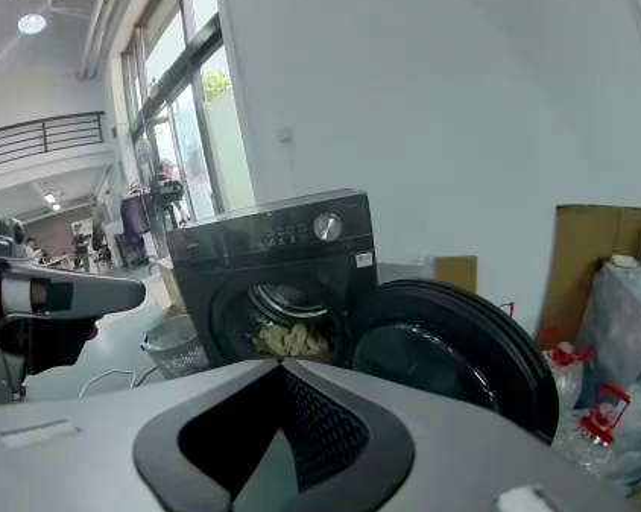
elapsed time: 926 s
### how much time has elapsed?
926 seconds

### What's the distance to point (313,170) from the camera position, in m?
approximately 1.28 m

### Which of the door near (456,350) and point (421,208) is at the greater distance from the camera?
point (421,208)

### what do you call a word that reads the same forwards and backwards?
a palindrome

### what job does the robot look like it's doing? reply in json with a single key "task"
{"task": "loading or unloading laundry"}

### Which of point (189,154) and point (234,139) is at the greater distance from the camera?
point (189,154)

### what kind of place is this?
it's a bright indoor space with white walls, tall windows and a railing on an upper level.

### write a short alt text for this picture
a robot's camera view of a dark front-loading machine with its round door hanging open.

